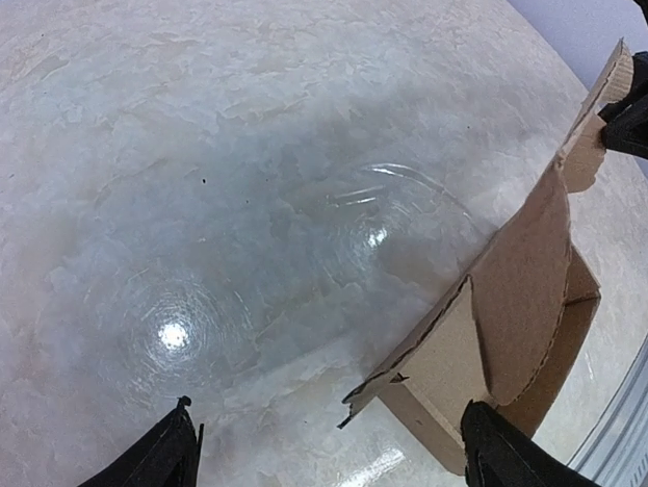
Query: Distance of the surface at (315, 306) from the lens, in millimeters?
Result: Roughly 225mm
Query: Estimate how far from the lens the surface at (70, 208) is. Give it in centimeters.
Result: Roughly 20.2cm
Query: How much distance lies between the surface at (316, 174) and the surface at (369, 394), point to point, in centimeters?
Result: Roughly 15.5cm
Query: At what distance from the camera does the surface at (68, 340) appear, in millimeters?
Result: Roughly 173mm
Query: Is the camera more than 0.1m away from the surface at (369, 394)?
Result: Yes
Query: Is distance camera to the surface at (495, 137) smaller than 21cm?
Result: No
